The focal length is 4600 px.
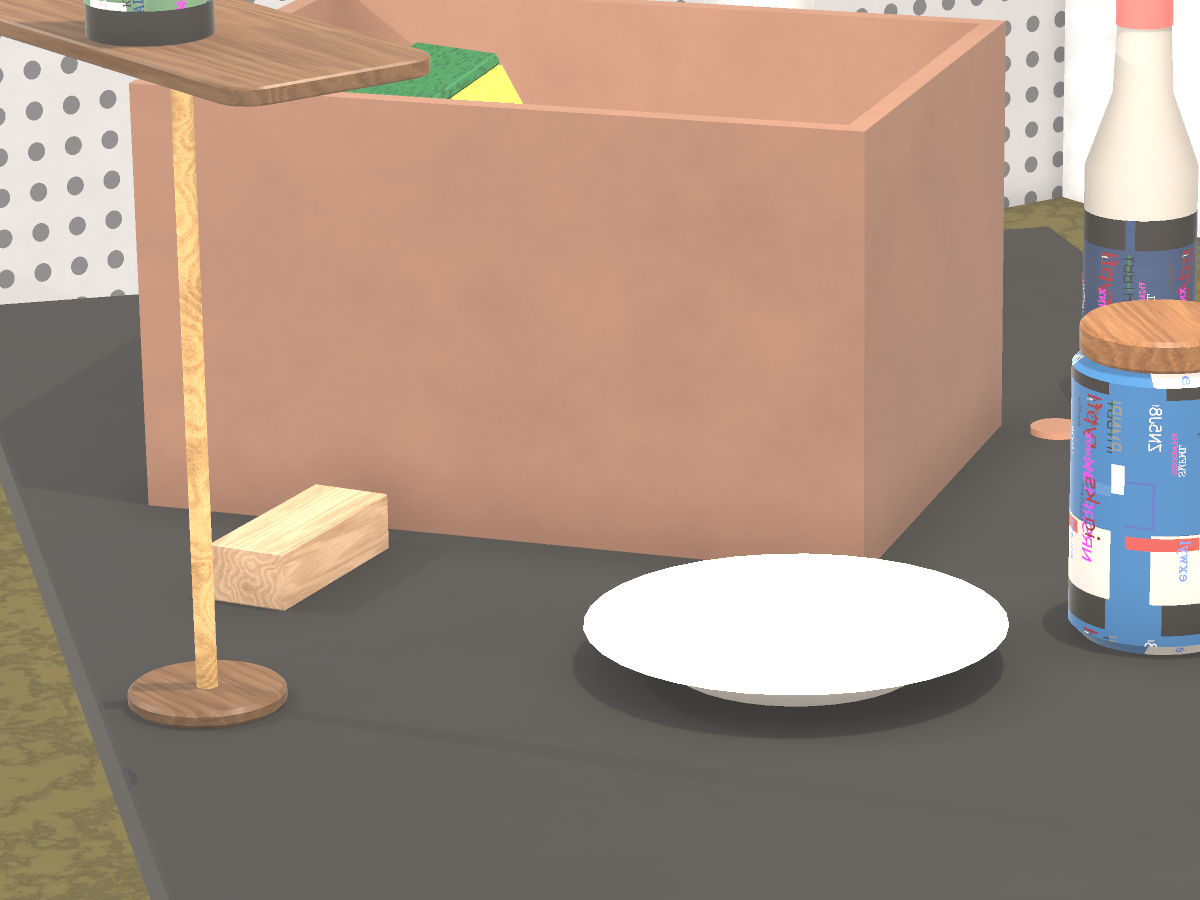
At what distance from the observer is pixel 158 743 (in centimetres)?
202.0

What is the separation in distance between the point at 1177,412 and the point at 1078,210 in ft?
15.180

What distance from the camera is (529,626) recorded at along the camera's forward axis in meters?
2.160

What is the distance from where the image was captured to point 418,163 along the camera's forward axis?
2.241 m

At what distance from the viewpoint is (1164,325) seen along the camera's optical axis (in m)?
2.091

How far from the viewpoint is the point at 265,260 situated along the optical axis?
2.284 m

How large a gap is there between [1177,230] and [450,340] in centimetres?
41.2

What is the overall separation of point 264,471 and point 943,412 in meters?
0.346

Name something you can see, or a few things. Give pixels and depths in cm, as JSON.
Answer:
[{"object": "bottle", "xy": [1140, 173], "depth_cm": 240.2}, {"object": "key", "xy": [1052, 429], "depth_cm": 243.6}]

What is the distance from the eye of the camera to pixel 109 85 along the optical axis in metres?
5.782

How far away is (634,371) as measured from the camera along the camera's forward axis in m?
2.234

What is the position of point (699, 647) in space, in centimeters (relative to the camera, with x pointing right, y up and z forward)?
(4.6, -9.1, 211.7)

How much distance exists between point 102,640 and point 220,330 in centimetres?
21.8

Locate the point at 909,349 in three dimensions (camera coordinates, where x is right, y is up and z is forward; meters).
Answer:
(0.153, 0.050, 2.267)

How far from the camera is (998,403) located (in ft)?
8.029

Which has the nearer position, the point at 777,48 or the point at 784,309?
the point at 784,309

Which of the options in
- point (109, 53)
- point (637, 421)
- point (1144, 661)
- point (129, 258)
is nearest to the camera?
point (109, 53)

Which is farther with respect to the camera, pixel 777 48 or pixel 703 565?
pixel 777 48
